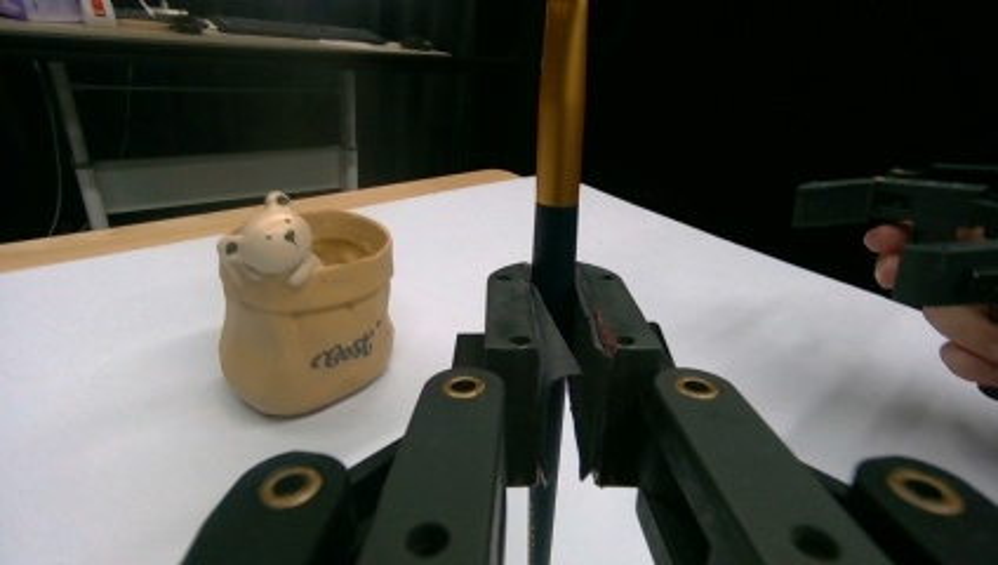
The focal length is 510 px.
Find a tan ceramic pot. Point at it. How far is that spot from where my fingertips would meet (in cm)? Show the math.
Where the fingertips would meet: pixel (543, 317), depth ≈ 11.4 cm
Tan ceramic pot: pixel (307, 340), depth ≈ 22.5 cm
Forward = object depth - fingertip depth = 22.5 - 11.4 = 11.1 cm
Right of the fingertips ≈ -9.5 cm
Down from the fingertips ≈ 1.8 cm
Total distance = √(forward² + right² + down²) = √(11.1² + (-9.5)² + 1.8²) = 14.7 cm
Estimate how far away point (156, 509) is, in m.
0.195
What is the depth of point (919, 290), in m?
0.190
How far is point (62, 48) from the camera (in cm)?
82.7
